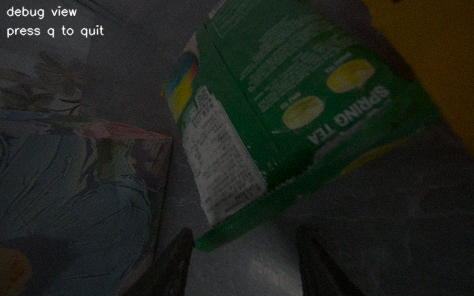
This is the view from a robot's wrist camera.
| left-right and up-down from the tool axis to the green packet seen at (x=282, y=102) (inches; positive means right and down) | 1, -3 |
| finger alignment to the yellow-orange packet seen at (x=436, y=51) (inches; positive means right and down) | 2, -3 |
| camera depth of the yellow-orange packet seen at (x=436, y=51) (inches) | 2 |
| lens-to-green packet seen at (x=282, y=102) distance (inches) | 3 |
